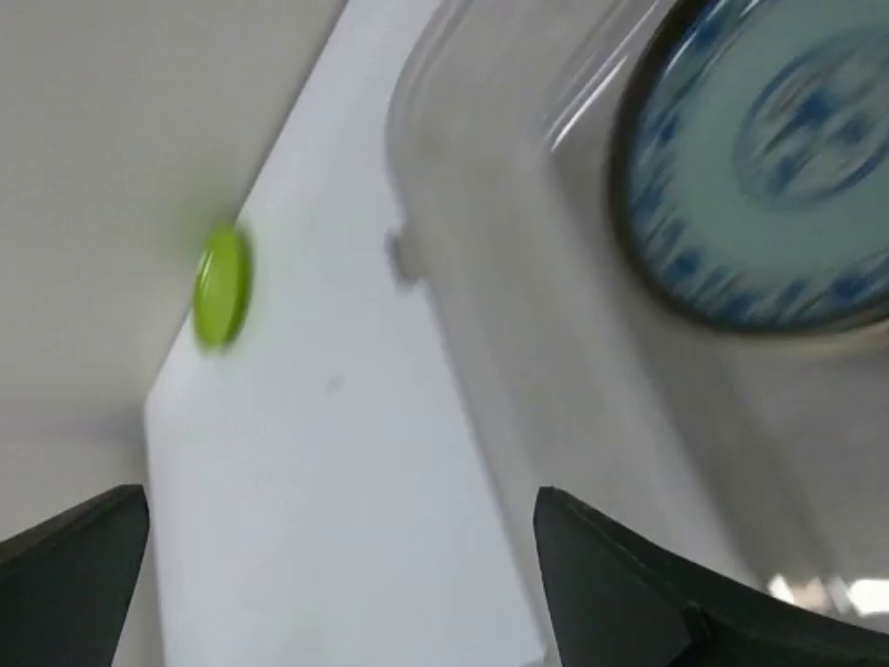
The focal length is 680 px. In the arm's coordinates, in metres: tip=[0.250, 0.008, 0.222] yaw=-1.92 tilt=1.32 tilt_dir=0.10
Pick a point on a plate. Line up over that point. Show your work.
Plate: at (756, 195)
Spot straight below the gripper: (821, 515)
Error right in the picture: about 0.010 m (as if seen from straight overhead; perspective puts the point's pixel left of the landing spot)
Error up in the picture: about 0.112 m
Picture right, in the arm's axes = (cos(yaw), sin(yaw)) = (cos(-1.92), sin(-1.92)) = (-0.342, -0.940)
Picture up, in the arm's axes = (-sin(yaw), cos(yaw)) = (0.940, -0.342)
Move = error right * picture right + error up * picture up = 0.010 * (-0.342, -0.940) + 0.112 * (0.940, -0.342) = (0.102, -0.048) m
Target = tip + move = (0.250, 0.008) + (0.102, -0.048) = (0.352, -0.040) m
Distance to move = sqrt(0.102^2 + (-0.048)^2) = 0.113 m
Already lined up (within 0.02 m)? 0.113 >= 0.02, so no
